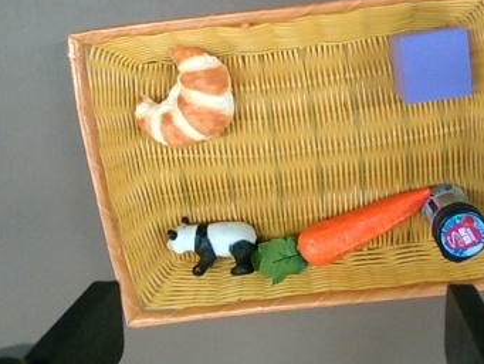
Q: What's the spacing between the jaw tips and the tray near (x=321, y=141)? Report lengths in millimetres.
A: 399
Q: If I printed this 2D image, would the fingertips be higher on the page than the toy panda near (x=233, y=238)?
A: no
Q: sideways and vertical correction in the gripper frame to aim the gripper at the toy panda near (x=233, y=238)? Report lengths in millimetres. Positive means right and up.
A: [-74, -99]
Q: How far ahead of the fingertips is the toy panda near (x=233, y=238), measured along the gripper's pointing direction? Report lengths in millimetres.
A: 372
